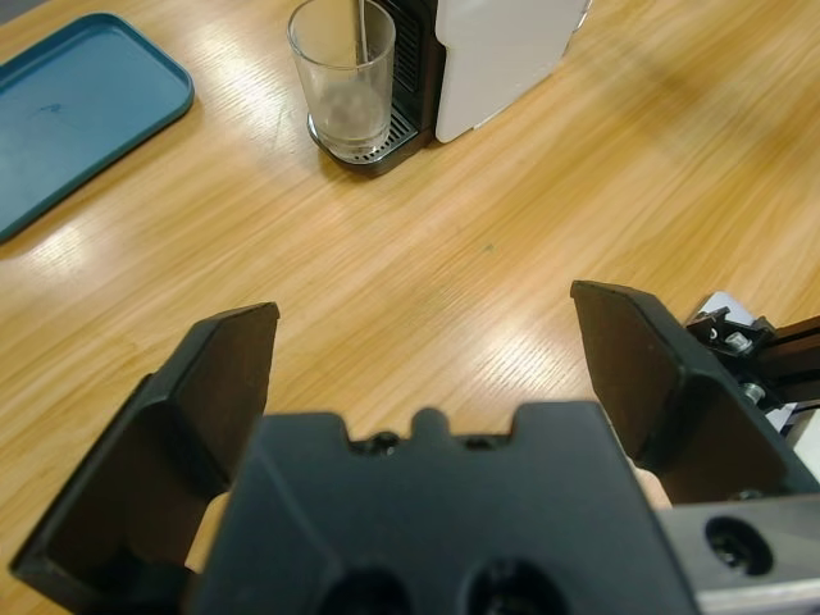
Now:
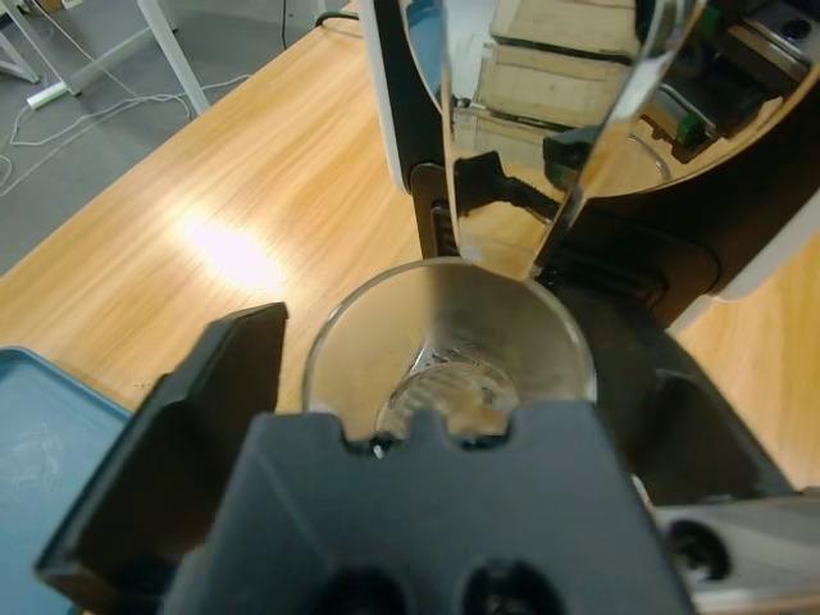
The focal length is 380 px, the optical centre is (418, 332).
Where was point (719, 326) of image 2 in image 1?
[514, 139]
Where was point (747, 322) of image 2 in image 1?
[530, 143]
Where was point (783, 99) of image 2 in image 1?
out of view
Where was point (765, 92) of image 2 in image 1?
out of view
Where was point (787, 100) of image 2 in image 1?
out of view
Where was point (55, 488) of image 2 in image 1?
[129, 94]
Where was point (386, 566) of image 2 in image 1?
on the gripper
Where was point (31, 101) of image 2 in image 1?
out of view
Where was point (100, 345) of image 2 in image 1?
[164, 32]
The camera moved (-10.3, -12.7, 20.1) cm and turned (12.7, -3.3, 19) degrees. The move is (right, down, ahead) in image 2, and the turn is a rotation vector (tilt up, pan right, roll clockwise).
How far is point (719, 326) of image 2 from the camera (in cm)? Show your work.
Match in image 1: (514, 139)
Lens distortion: small
Corrected for the turn = (514, 139) rotated by (-12.7, 3.3, -19) degrees = (478, 211)
Parallax in x = 478 − 719 = -241 px
Pixels from centre = 478 − 418 = 60 px
Depth = (focal length × move right − pixels from centre × move ahead) / parallax = (380 × (-10.3) − 60 × 20.1) / (-241) = (-3914 − 1206) / (-241) = -5120 / (-241) = 21.2 cm
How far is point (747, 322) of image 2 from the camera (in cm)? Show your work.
Match in image 1: (530, 143)
Lens distortion: small
Corrected for the turn = (530, 143) rotated by (-12.7, 3.3, -19) degrees = (493, 209)
Parallax in x = 493 − 747 = -254 px
Pixels from centre = 493 − 418 = 75 px
Depth = (focal length × move right − pixels from centre × move ahead) / parallax = (380 × (-10.3) − 75 × 20.1) / (-254) = (-3914 − 1507.5) / (-254) = -5421.5 / (-254) = 21.3 cm
